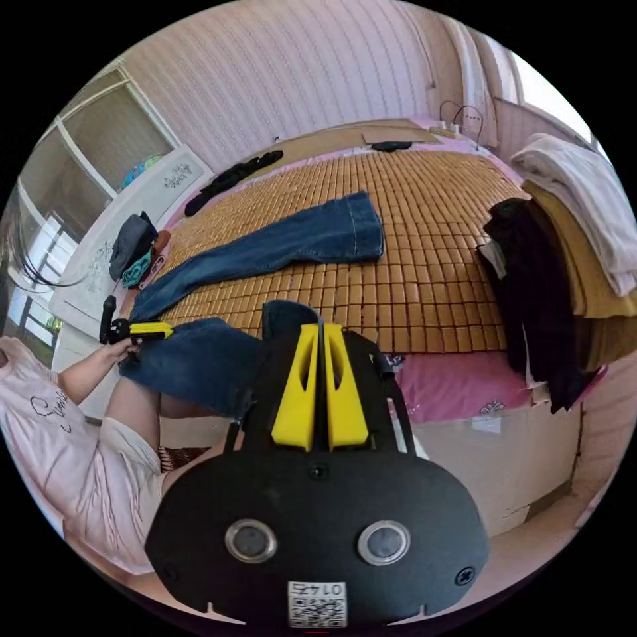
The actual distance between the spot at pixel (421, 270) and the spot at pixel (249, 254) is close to 350 mm.
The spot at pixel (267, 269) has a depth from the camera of 342 mm.
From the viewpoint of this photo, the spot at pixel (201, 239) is 566 mm away.
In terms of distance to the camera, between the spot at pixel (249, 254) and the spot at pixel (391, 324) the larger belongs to the spot at pixel (249, 254).
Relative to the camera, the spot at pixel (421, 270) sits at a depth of 247 mm.
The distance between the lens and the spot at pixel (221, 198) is 735 mm.
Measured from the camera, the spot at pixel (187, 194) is 1065 mm away.
